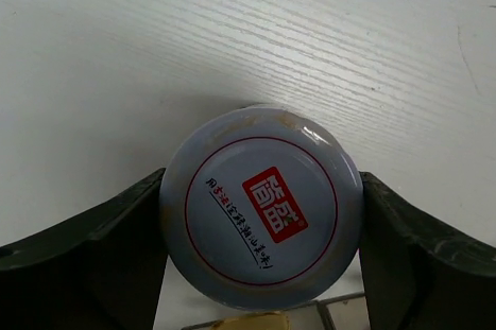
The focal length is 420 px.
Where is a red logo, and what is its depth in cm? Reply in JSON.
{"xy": [259, 206], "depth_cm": 12.0}
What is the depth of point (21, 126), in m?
0.202
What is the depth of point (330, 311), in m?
0.230
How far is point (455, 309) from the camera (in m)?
0.062
